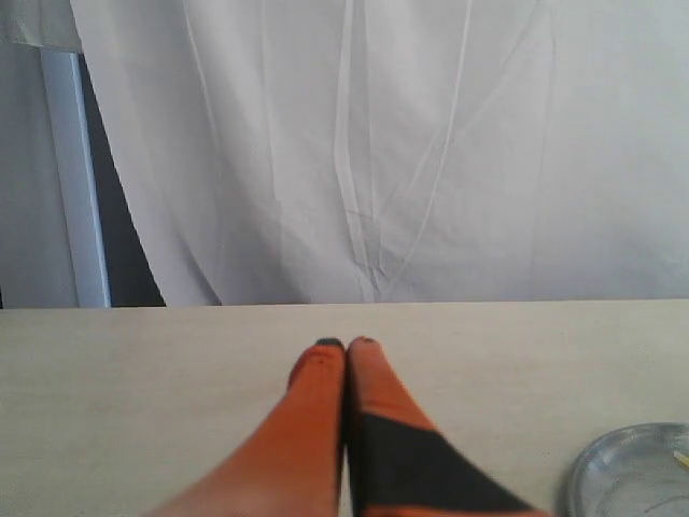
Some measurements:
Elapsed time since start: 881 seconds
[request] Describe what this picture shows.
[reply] An orange and black gripper points over a pale tabletop with a round grey metal dish at the right, in front of a hanging white sheet.
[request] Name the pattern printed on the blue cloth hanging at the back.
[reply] The cloth hanging at the back is white rather than blue, and it has no printed pattern.
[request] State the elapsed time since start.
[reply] The elapsed time since start is 881 seconds.
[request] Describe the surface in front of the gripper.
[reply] It is a flat, pale wood-coloured tabletop.
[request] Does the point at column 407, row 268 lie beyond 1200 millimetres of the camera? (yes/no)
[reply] No
